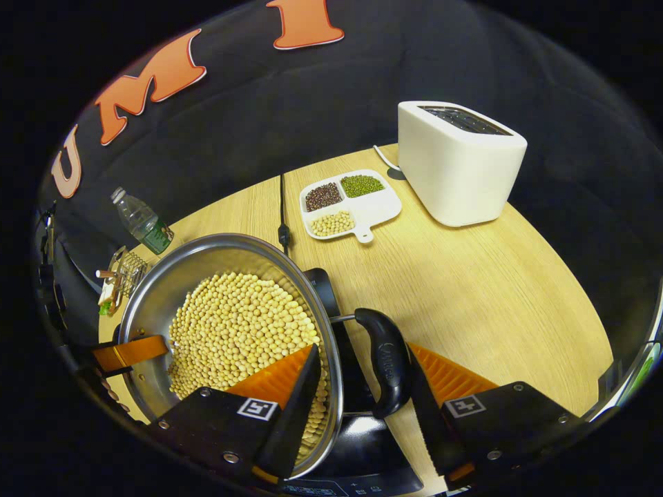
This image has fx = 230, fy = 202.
Question: How much distance separates the camera from pixel (454, 273)?
Answer: About 23.3 centimeters

Question: Is the distance from the camera to pixel (324, 248) smaller than the distance from the camera to pixel (488, 161)? Reply YES or NO.
Answer: NO

Question: Let me know the depth of pixel (431, 388).
Answer: About 7.5 centimeters

Question: Given pixel (353, 228) and pixel (502, 379), return the one closer to the camera.
Answer: Pixel (502, 379)

Question: Compute the depth of pixel (416, 295) in camera coordinates.
Answer: About 23.1 centimeters

